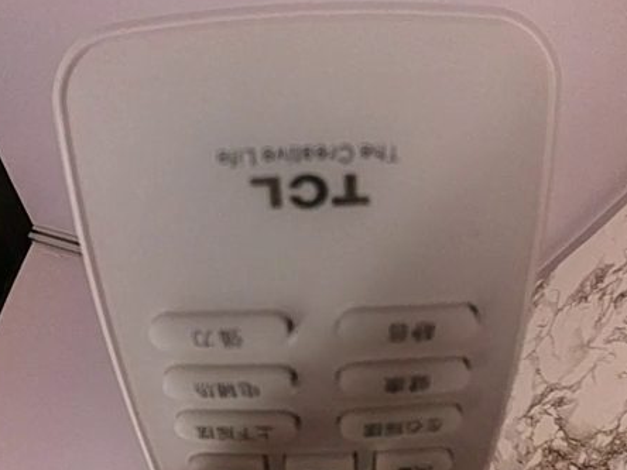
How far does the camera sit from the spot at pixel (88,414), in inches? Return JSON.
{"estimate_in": 31.0}
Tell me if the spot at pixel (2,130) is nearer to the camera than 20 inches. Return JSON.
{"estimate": false}
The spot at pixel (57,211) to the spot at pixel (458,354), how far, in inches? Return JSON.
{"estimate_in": 38.1}
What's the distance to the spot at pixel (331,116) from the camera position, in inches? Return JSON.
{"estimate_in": 1.9}
